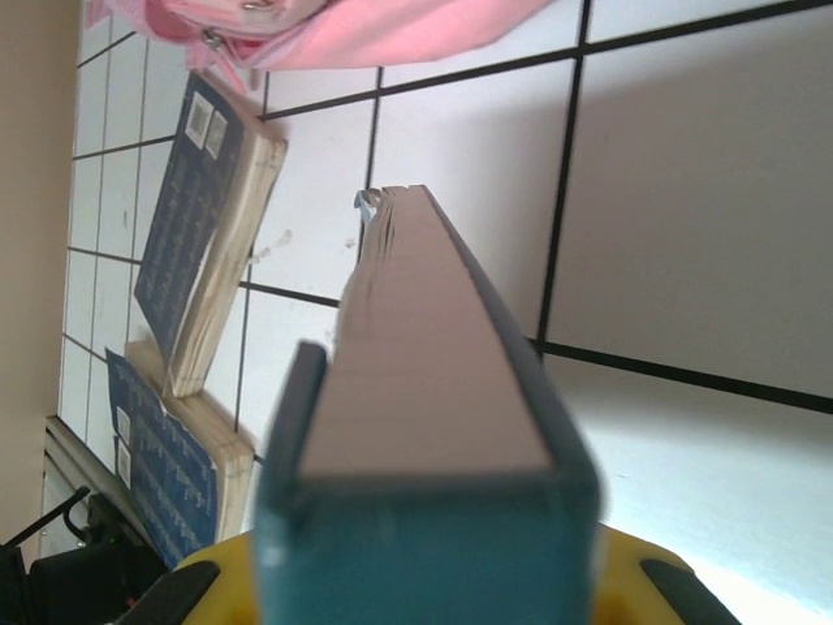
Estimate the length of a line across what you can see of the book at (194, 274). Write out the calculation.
True size ~ 19.3 cm
Edges: (165, 389), (240, 101)
Size in pixels = sqrt((240 - 165)**2 + (389 - 101)**2) = 298 px
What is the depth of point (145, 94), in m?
0.432
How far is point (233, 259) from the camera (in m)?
0.311
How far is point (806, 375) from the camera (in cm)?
12.9
